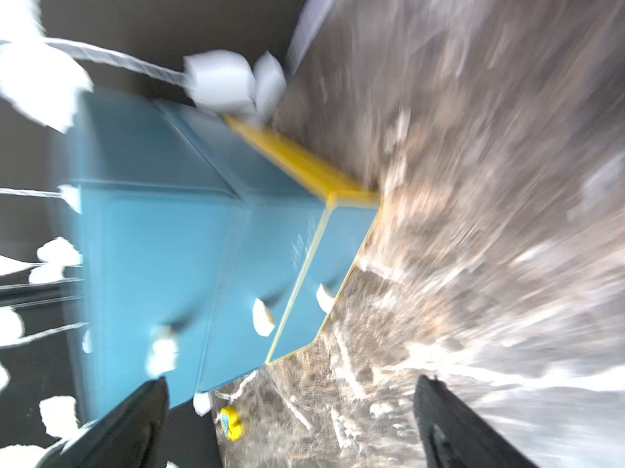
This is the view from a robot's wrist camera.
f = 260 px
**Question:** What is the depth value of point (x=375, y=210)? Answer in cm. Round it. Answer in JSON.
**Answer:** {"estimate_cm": 26}

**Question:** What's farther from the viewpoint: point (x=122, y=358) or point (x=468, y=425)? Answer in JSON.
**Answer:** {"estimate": "point (x=122, y=358)"}

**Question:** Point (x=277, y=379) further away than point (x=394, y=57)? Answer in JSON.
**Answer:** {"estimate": true}

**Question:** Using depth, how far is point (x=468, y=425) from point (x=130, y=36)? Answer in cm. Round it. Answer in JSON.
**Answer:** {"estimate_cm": 37}

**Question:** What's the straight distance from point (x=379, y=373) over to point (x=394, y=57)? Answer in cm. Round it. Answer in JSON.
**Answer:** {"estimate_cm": 28}

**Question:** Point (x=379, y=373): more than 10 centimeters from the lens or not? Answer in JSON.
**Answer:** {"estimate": true}

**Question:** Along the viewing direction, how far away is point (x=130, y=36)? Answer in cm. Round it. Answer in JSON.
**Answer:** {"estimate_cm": 25}

